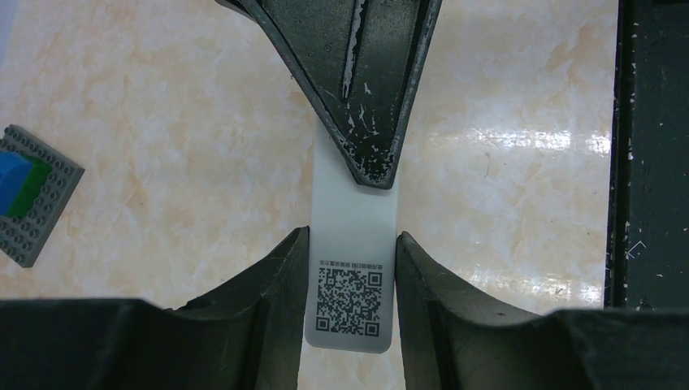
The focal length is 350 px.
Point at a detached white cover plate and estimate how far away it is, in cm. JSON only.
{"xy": [348, 321], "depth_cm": 13.7}
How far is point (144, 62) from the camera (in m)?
0.403
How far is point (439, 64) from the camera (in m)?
0.322
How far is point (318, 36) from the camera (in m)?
0.116
